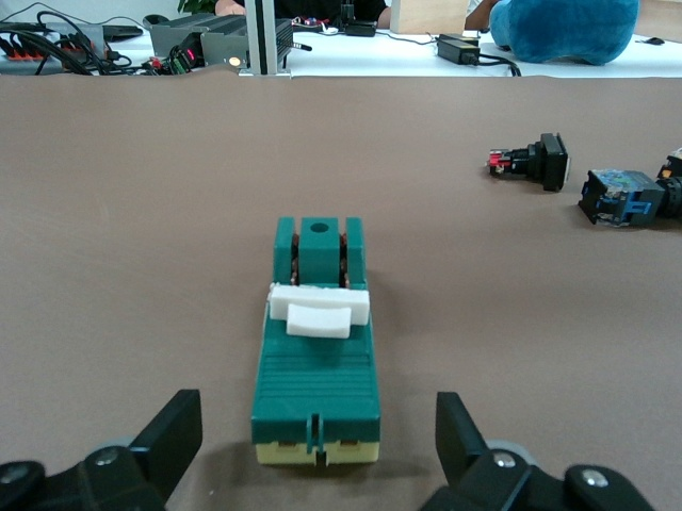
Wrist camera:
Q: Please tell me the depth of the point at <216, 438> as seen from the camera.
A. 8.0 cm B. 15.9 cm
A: B
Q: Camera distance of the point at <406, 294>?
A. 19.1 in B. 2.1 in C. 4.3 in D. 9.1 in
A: D
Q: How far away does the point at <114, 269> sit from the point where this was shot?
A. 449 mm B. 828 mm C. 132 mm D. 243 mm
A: D
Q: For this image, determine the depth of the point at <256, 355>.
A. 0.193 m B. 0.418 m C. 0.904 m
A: A
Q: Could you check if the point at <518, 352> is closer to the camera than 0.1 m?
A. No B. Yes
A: A
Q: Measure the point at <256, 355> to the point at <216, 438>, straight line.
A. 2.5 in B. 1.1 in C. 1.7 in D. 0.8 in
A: C
